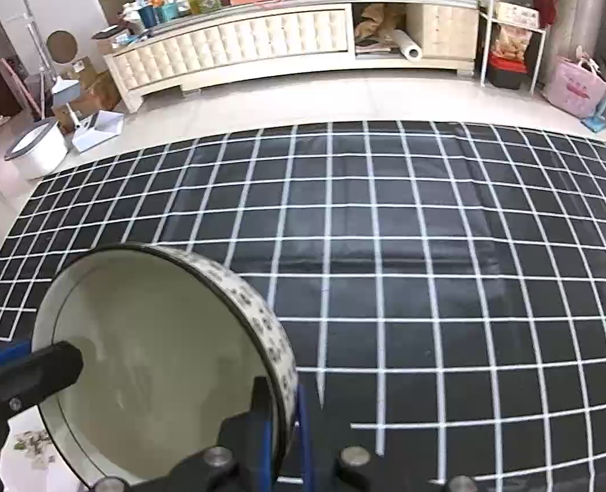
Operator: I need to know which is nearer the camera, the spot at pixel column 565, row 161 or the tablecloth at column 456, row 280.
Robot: tablecloth at column 456, row 280
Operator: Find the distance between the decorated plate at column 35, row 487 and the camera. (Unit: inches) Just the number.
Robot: 7.5
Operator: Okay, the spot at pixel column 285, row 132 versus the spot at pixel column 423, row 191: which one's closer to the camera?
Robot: spot at pixel column 423, row 191
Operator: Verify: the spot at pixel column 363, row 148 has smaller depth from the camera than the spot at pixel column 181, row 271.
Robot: no
